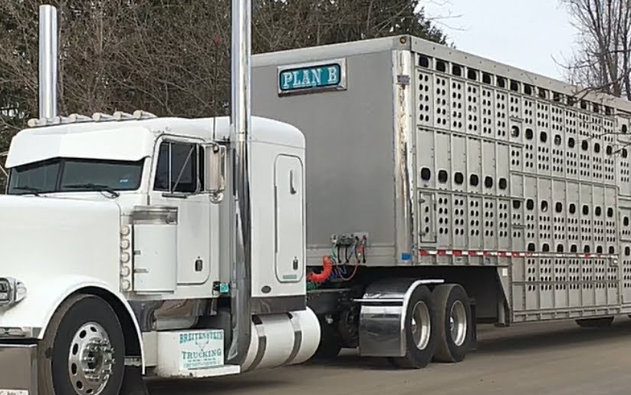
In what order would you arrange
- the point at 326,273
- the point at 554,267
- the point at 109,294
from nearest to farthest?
the point at 109,294, the point at 326,273, the point at 554,267

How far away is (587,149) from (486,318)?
12.3ft

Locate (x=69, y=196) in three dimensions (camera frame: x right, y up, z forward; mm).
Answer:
(-2423, 8, 11437)

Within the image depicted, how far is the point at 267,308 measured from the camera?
1271 centimetres

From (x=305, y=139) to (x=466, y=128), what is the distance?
240 centimetres

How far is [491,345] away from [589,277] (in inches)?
85.0

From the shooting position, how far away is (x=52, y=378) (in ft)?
32.1

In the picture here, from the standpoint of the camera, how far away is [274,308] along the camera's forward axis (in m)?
12.8

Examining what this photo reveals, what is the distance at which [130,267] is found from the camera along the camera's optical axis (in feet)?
36.5

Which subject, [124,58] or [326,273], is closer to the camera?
[326,273]

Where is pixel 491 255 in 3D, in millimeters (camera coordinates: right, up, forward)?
(2492, -814, 16622)

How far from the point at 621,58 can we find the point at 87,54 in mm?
13091

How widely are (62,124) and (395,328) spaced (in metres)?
5.26

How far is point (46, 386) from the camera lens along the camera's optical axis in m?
9.76

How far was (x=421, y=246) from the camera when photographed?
15.1 meters

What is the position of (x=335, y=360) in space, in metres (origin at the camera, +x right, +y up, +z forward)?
(0.29, -2.36, 16.91)

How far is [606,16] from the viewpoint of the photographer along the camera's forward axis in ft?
60.7

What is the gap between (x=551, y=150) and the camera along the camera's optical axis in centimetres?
1823

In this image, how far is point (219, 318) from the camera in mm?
12331

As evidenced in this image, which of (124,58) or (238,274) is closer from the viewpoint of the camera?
(238,274)

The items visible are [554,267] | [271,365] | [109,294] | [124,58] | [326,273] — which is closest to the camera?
[109,294]

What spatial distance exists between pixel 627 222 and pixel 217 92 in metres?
8.43

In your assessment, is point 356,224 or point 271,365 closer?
point 271,365
